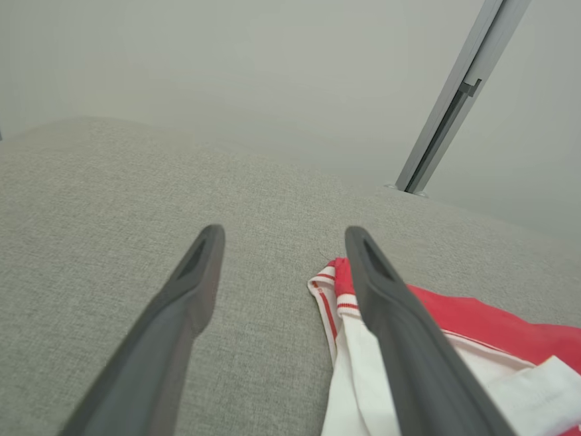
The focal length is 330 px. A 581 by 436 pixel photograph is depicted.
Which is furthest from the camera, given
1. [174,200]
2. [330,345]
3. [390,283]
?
[174,200]

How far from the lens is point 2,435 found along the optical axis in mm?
141

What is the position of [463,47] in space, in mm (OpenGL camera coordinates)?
(322, 317, -581)

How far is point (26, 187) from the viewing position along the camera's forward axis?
278mm

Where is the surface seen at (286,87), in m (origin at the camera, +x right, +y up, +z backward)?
(-0.007, 0.267, -0.653)

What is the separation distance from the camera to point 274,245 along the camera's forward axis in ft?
0.912

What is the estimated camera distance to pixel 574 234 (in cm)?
77.3

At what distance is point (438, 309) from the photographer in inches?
9.22

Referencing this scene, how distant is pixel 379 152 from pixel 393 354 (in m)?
0.691

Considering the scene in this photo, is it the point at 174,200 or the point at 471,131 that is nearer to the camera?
the point at 174,200

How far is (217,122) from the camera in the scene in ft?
2.340

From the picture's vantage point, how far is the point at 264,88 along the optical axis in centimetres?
66.0

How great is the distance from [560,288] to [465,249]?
10.1cm

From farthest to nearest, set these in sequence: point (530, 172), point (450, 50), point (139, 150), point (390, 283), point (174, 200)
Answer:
point (530, 172)
point (450, 50)
point (139, 150)
point (174, 200)
point (390, 283)

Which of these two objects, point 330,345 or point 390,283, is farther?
point 330,345

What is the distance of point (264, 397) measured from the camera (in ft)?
0.582

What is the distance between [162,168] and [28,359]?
0.726 ft

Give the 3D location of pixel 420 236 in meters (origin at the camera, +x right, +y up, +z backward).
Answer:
(0.138, -0.019, -0.342)

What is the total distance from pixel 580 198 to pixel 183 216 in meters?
0.887

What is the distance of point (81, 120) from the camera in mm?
421

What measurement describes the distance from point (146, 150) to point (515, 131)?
70.8 centimetres

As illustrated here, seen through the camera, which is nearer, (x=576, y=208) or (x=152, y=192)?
(x=152, y=192)

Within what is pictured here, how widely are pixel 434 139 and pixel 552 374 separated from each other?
623 millimetres
